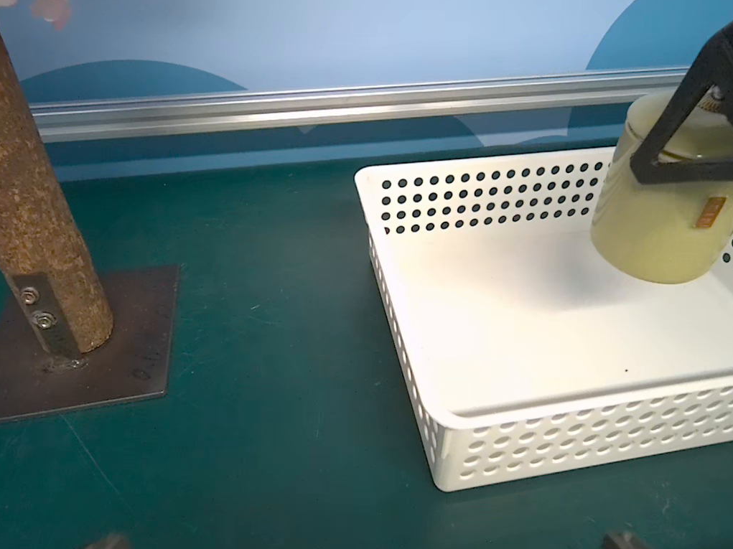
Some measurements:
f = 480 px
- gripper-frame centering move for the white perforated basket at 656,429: right 16.9 cm and down 11.7 cm
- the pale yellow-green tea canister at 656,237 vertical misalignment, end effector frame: down 2.2 cm
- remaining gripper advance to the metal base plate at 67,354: 22.2 cm
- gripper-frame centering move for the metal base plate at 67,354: left 21.5 cm and down 11.8 cm
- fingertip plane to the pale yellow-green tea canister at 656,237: 19.7 cm
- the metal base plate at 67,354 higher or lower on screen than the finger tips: higher
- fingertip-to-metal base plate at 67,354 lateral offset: left 21.5 cm
